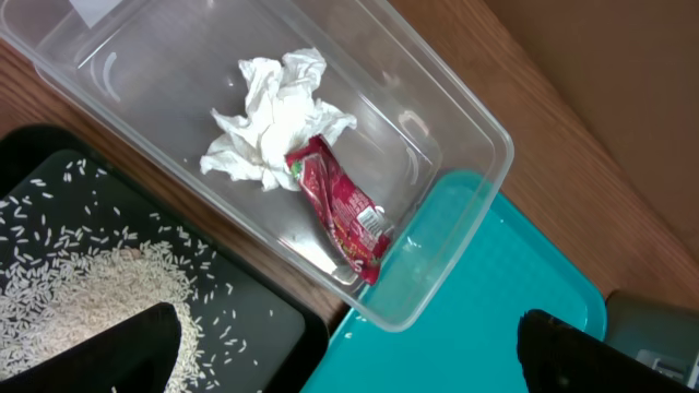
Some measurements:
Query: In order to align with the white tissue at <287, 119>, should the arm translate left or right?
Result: Hmm, left.
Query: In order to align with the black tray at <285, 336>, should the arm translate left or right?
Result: Hmm, left.
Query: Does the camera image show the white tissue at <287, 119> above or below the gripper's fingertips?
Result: In the camera image, the white tissue at <287, 119> is above the gripper's fingertips.
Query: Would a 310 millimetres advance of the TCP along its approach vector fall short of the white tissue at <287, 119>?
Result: no
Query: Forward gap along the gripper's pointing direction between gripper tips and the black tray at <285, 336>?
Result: 15.9 centimetres.
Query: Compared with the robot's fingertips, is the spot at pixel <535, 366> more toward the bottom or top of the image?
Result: The spot at pixel <535, 366> is nearer the bottom of the image than the robot's fingertips.
